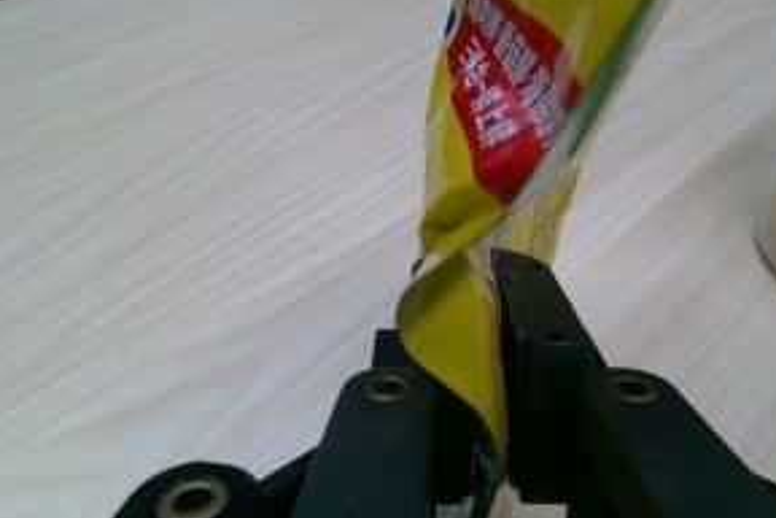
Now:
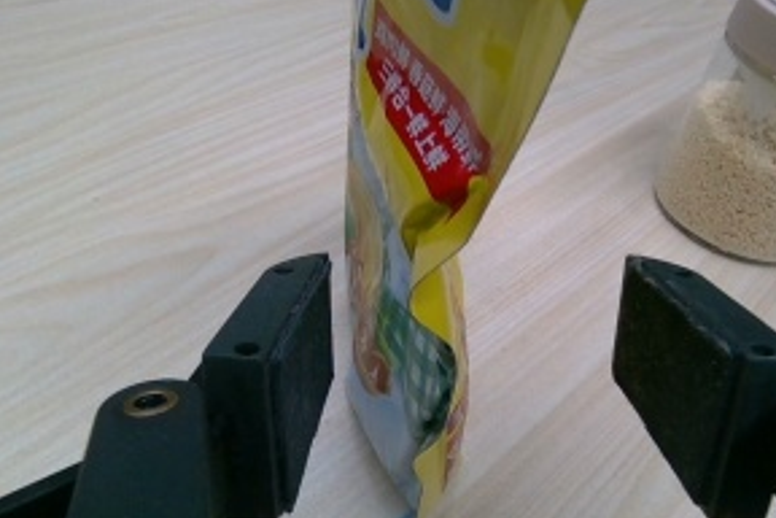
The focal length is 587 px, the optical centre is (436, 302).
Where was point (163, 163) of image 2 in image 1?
[202, 251]
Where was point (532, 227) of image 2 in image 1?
[615, 301]
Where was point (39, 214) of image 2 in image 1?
[77, 329]
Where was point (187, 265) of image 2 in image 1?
[233, 383]
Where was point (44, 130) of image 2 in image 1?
[79, 222]
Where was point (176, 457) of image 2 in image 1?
on the gripper
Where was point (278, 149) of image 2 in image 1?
[324, 222]
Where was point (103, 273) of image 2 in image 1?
[146, 401]
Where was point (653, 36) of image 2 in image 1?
[735, 25]
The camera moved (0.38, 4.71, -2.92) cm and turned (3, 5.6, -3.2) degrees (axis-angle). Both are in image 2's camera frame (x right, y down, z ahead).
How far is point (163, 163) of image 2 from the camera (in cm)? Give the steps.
Same point in image 1: (202, 251)
Lens distortion: small
Corrected for the turn = (202, 251) rotated by (-3, -5.6, 3.2) degrees = (136, 265)
Shift in y = 265 - 163 = 102 px
Pixels from centre = 265 - 302 = -37 px
Depth = (focal length × move down - pixels from centre × move ahead) / shift = (587 × 4.71 - (-37) × (-2.92)) / 102 = (2764.77 - 108.04) / 102 = 2656.73 / 102 = 26.0 cm
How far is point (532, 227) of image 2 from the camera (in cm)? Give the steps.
Same point in image 1: (615, 301)
Lens distortion: small
Corrected for the turn = (615, 301) rotated by (-3, -5.6, 3.2) degrees = (553, 340)
Shift in y = 340 - 227 = 113 px
Pixels from centre = 340 - 302 = 38 px
Depth = (focal length × move down - pixels from centre × move ahead) / shift = (587 × 4.71 - 38 × (-2.92)) / 113 = (2764.77 - (-110.96)) / 113 = 2875.73 / 113 = 25.4 cm
